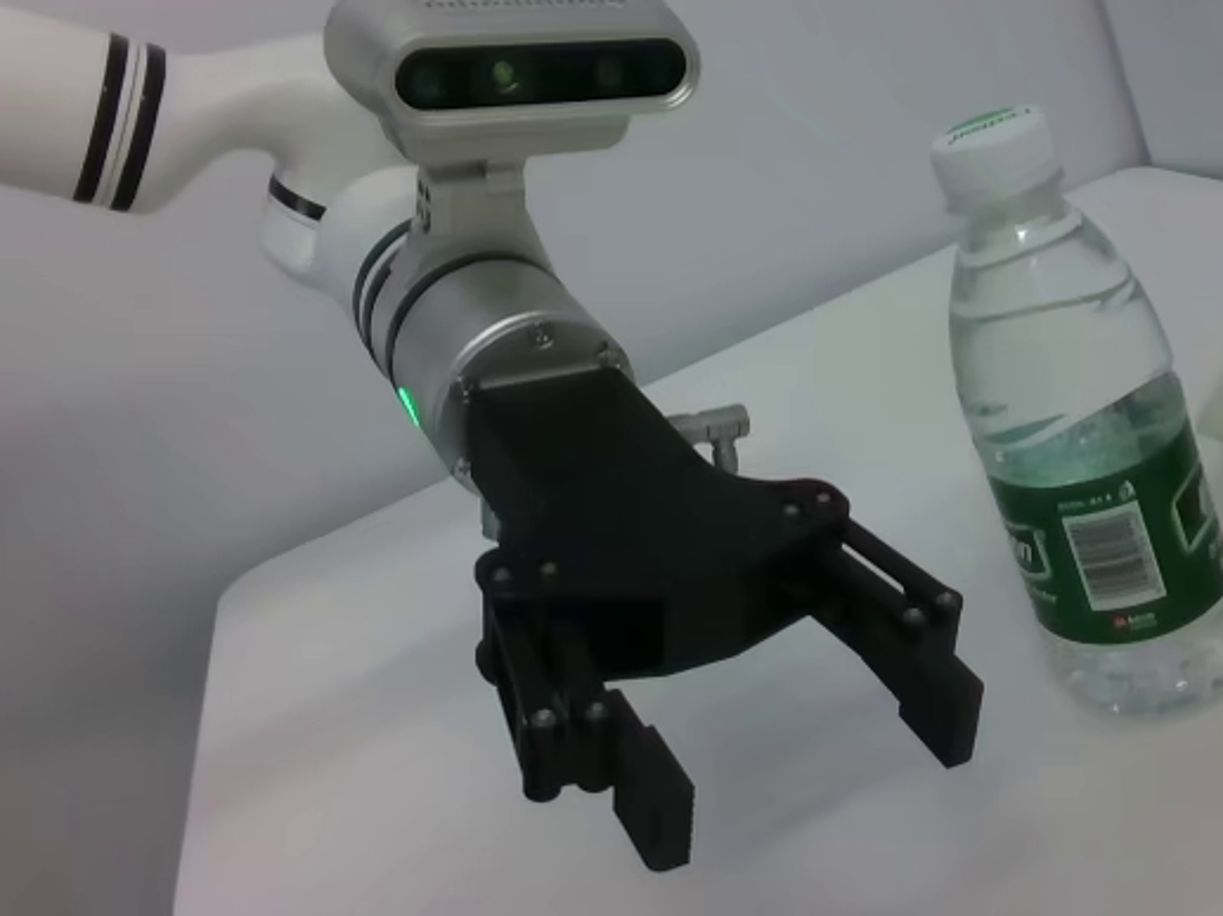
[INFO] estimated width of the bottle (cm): 6
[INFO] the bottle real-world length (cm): 18
